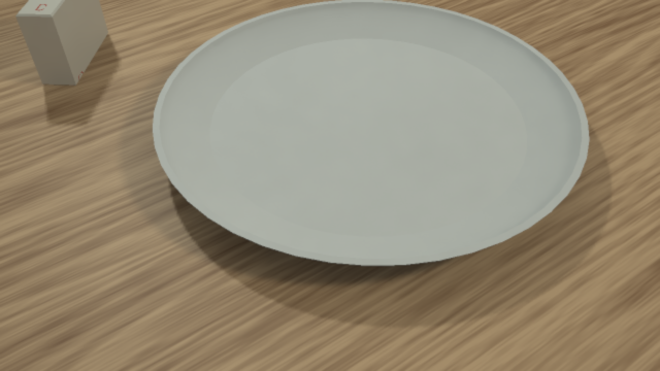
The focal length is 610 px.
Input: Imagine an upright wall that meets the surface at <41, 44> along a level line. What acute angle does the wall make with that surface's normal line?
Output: 90°
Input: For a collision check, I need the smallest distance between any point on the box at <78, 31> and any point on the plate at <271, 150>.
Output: 5.4 cm
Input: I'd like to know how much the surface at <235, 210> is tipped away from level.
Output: 26°
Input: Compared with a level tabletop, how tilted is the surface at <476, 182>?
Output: 0°
